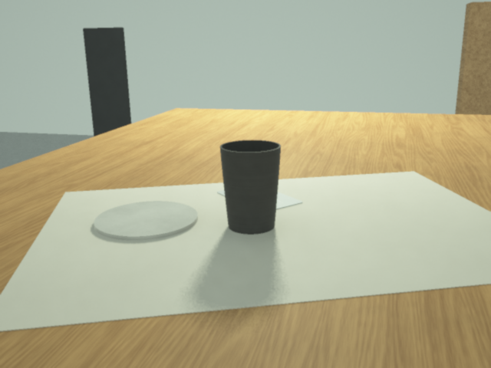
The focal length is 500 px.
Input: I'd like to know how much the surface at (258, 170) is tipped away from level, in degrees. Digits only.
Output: 86
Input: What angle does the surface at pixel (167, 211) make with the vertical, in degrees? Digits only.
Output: 90
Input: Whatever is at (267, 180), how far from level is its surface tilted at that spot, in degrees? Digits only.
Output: 86
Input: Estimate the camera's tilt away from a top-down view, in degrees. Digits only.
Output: 74
